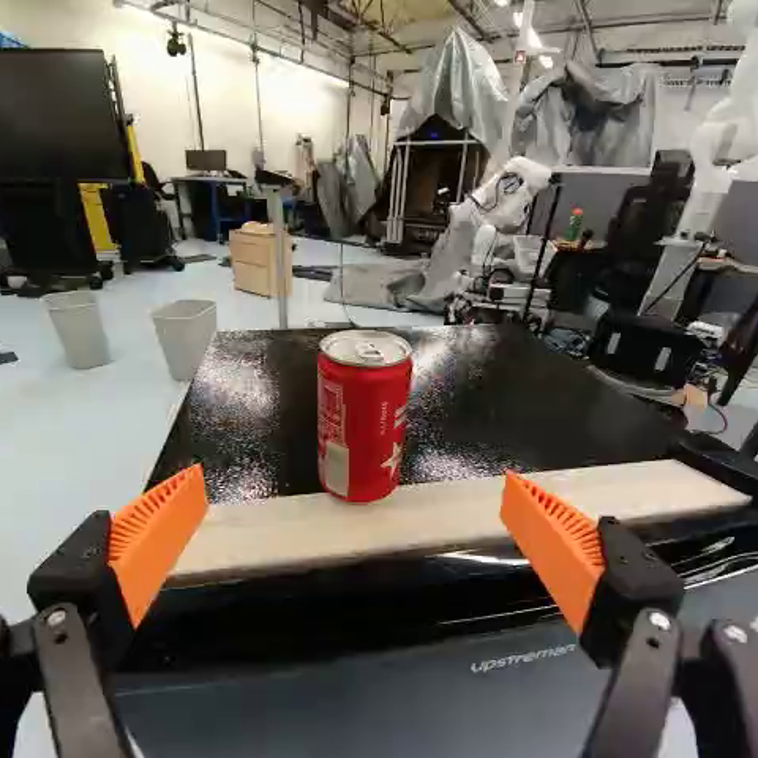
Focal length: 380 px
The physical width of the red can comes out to 0.051 meters.
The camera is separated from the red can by 0.204 meters.
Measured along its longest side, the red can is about 0.111 meters.
